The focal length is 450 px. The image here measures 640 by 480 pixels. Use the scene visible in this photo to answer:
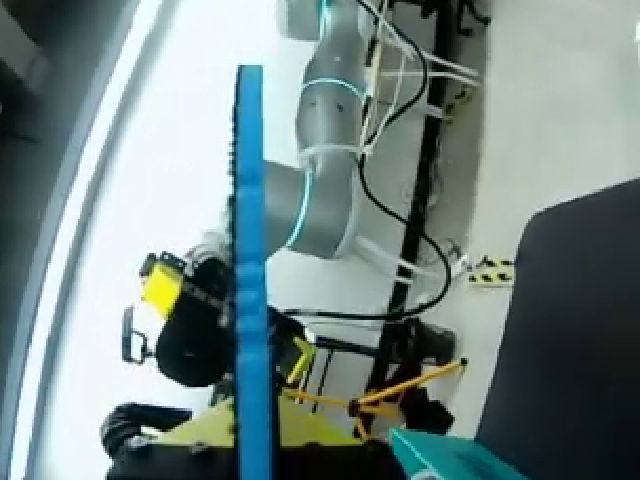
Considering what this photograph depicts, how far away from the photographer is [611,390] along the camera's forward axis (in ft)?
1.407

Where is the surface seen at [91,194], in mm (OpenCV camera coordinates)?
(-1678, -343, 2964)

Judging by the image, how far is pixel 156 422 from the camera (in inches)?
89.96

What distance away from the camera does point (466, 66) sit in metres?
3.051

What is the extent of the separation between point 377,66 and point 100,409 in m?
3.200

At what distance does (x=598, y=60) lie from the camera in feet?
4.955

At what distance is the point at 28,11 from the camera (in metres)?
2.499

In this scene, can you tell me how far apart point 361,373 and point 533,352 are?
2.625m

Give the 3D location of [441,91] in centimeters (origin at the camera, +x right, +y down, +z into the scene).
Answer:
(104.5, -123.1, 349.8)

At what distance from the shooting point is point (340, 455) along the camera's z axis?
0.082 m

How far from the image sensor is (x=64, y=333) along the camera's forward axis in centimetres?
289.2

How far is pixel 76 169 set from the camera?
2.707m

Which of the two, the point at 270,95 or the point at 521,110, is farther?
the point at 270,95

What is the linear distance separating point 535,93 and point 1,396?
4035 millimetres

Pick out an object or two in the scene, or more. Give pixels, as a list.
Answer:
- insole [247, 382]

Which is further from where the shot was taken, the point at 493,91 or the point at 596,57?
the point at 493,91

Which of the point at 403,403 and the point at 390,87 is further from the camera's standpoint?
the point at 390,87

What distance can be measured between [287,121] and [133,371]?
219.4 centimetres
